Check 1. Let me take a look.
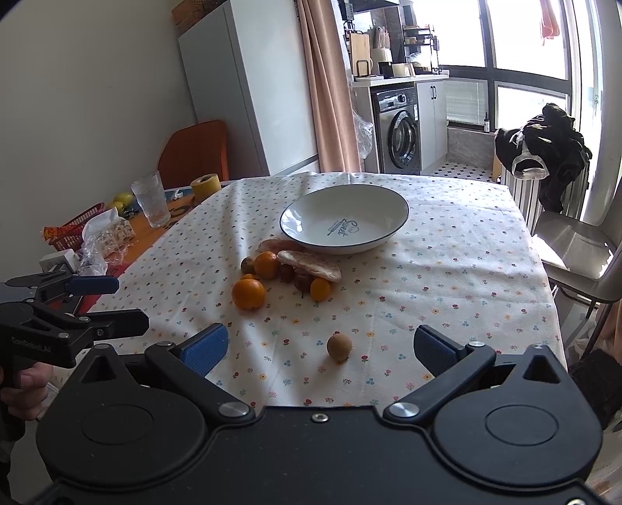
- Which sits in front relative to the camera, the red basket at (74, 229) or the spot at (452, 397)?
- The spot at (452, 397)
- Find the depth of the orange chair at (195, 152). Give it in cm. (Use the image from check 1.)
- 126.8 cm
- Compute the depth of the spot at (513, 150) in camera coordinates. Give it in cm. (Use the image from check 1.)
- 98.2 cm
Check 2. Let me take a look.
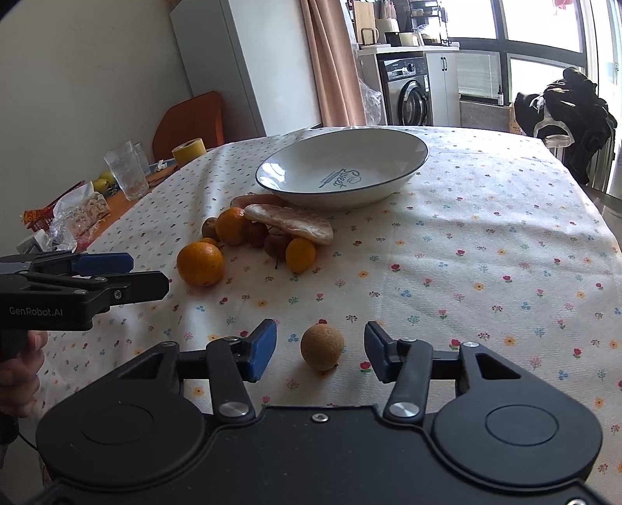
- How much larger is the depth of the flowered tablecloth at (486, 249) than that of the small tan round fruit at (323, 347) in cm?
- 5.5 cm
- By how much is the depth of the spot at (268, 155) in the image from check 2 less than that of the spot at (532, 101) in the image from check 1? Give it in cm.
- 129.9 cm
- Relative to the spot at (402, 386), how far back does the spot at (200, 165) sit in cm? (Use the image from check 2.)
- 49.1 cm
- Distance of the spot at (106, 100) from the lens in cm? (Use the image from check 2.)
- 93.1 cm
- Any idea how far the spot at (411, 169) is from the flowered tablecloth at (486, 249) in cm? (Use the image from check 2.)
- 12.2 cm
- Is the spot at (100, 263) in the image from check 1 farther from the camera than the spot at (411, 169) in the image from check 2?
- Yes
